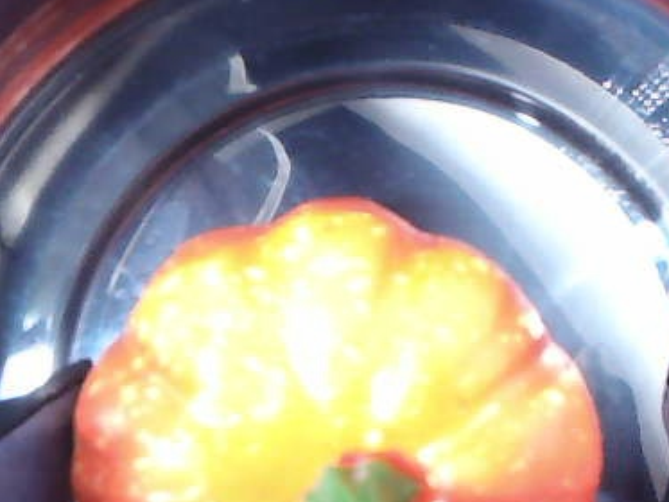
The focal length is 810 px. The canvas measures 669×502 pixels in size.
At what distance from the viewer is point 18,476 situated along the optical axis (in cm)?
9.4

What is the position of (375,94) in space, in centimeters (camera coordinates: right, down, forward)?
(0.8, -3.2, 16.2)

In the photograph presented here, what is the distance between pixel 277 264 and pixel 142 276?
6.2 centimetres

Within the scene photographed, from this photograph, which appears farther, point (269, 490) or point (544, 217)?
point (544, 217)

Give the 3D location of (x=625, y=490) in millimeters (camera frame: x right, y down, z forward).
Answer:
(54, 45, 150)

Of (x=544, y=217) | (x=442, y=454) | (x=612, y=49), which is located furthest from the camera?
(x=544, y=217)

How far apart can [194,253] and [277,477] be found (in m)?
0.031

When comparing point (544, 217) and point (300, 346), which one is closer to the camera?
point (300, 346)

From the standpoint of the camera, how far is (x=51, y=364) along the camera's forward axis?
0.152 metres

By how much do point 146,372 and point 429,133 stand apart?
0.084 metres

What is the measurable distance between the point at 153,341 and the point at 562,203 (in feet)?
0.311

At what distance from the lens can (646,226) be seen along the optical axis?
0.525 feet

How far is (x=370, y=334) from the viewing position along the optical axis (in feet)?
0.326

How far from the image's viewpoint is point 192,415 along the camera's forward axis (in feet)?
0.325

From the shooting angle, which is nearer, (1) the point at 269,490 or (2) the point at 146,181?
(1) the point at 269,490

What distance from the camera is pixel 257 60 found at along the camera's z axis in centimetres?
15.2

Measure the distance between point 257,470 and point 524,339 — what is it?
37mm

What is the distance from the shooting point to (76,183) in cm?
15.0

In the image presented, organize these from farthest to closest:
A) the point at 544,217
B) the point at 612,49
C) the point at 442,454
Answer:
the point at 544,217 → the point at 612,49 → the point at 442,454

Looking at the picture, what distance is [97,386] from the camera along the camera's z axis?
10.4cm

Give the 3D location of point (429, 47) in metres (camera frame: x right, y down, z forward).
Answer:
(0.018, -0.039, 0.152)

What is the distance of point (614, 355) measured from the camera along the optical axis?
0.162 metres

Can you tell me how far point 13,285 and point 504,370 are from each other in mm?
90
